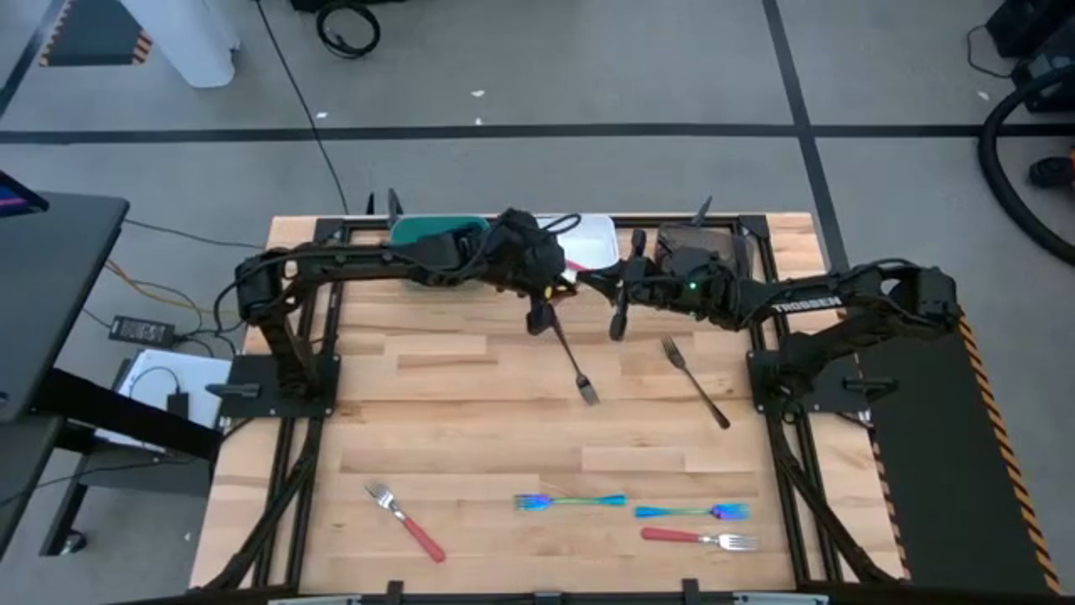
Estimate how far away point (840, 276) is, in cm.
72.1
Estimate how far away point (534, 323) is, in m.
0.84
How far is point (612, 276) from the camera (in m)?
0.89
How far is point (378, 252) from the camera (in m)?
0.73
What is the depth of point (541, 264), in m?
0.82
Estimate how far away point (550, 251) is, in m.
0.82
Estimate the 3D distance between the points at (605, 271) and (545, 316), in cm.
13.8
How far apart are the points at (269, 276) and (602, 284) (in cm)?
49.0
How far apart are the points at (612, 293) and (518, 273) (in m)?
0.15
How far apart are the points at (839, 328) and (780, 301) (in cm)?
14.1
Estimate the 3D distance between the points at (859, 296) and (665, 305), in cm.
26.5
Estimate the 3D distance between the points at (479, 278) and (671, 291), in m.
0.30
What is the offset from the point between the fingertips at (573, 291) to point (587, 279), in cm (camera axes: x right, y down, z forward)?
1.9, -1.9, -4.5
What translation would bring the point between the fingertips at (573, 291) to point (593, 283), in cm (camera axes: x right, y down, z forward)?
3.0, -1.3, -5.1
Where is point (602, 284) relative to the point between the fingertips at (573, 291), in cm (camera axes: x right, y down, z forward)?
4.3, -1.0, -5.9
